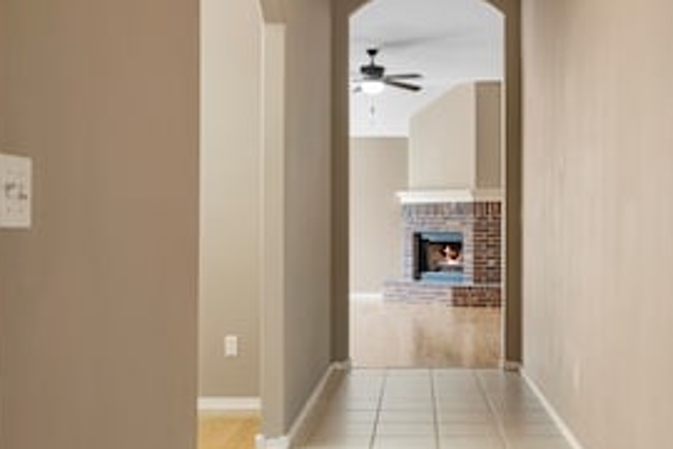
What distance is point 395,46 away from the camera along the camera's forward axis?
8.32 meters

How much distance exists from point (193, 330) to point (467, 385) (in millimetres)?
3426

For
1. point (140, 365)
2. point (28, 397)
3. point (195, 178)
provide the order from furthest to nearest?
point (195, 178), point (140, 365), point (28, 397)

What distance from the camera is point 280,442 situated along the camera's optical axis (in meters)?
4.04

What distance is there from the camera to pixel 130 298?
1895 mm

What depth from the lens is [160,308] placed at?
212 cm

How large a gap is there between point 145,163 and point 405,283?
33.9ft

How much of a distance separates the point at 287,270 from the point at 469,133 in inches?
276

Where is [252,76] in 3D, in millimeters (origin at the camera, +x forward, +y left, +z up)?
(5201, 510, 942)

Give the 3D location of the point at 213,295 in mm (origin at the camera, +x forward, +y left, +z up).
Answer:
(5197, 751, -441)

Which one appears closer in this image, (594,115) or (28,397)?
(28,397)

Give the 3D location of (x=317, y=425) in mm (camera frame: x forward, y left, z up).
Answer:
(4555, 87, -1112)

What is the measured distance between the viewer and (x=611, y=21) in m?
3.12

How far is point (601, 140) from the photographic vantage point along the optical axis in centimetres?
330

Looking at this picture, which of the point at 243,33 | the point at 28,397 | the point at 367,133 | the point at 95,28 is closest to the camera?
the point at 28,397

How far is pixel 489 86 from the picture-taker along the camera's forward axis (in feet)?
34.0

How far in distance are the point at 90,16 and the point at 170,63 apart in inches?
20.6

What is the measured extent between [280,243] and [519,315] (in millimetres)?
2557

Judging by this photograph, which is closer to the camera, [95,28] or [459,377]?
[95,28]

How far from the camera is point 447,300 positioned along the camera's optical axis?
11497 mm

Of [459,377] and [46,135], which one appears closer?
[46,135]

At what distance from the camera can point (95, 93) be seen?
65.5 inches

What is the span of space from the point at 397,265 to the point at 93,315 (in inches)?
455
